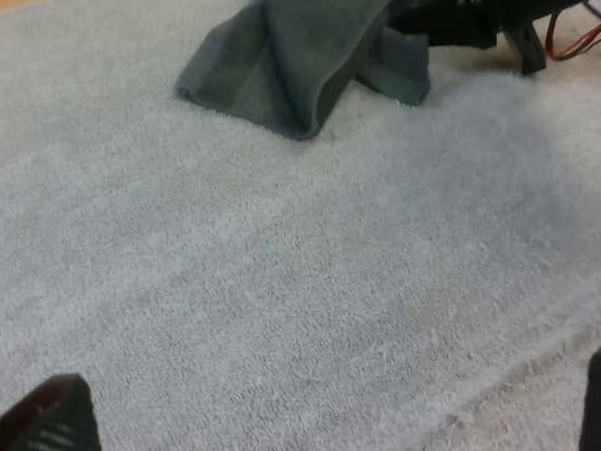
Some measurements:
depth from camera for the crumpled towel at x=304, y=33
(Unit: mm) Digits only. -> 601
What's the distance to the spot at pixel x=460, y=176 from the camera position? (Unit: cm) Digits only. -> 56.6
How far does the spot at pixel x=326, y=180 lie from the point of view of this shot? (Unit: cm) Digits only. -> 54.5
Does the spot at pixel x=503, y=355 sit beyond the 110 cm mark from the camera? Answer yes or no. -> no
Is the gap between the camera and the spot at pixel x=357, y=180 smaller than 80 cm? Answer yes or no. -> yes
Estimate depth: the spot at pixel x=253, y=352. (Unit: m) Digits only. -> 0.450
